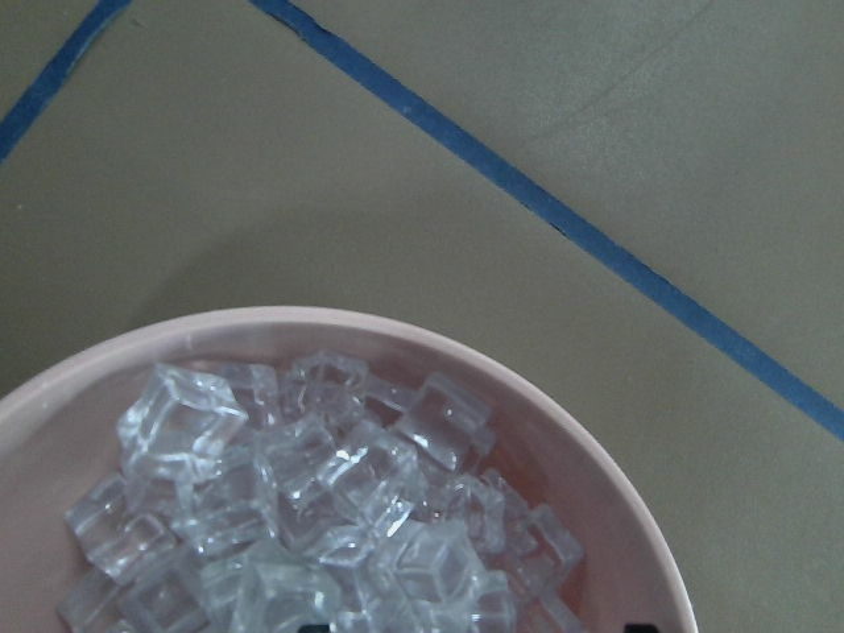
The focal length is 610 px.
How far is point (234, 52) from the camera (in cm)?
23.9
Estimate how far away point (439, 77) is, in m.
0.244
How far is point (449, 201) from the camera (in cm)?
24.3
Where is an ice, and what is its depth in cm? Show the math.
Pixel: (177, 429)
Opposite edges: (146, 475), (213, 376)
Size in pixels = √((213 − 146)² + (475 − 376)²) = 120 px
Actual size ≈ 3.2 cm
Distance from the camera = focal length × actual size / size in pixels = 610 × 3.2 / 120 = 16.3 cm
